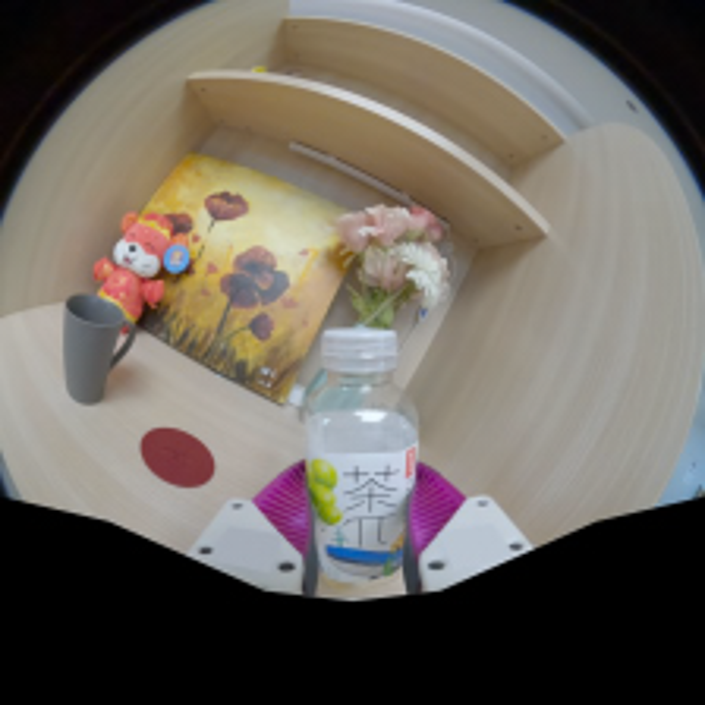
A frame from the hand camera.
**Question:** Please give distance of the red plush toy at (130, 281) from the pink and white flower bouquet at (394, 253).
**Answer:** approximately 0.458 m

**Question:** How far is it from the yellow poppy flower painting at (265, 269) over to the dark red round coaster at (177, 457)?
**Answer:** approximately 0.362 m

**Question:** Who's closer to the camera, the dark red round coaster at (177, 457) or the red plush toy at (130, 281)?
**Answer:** the dark red round coaster

